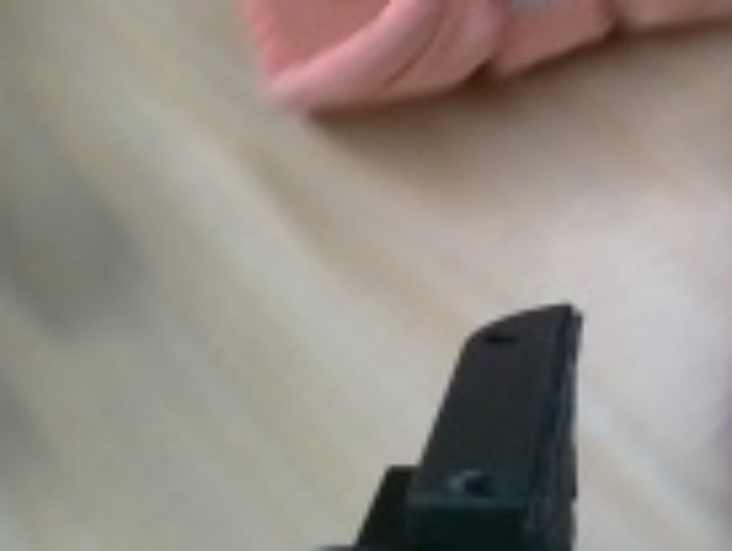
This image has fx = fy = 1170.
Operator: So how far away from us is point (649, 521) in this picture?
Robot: 165 mm
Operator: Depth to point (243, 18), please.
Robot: 257 mm
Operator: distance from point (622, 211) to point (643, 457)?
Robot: 47 mm
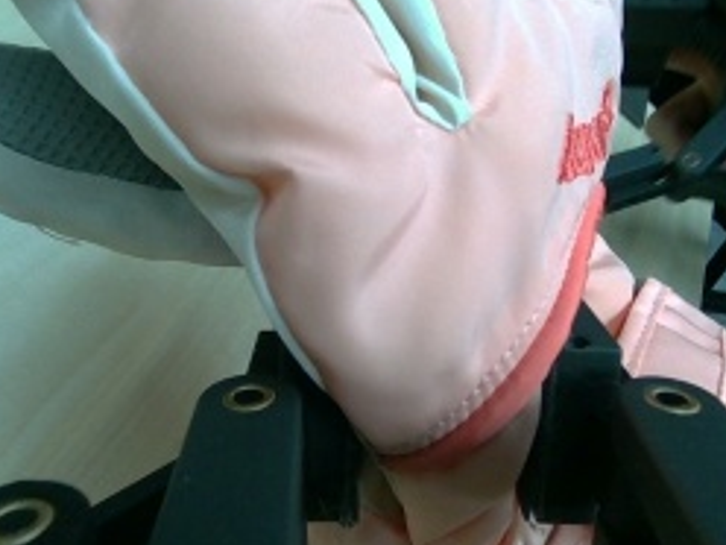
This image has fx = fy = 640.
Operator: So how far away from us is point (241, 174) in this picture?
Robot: 70 mm
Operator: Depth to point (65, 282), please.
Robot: 190 mm
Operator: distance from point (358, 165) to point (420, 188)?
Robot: 8 mm
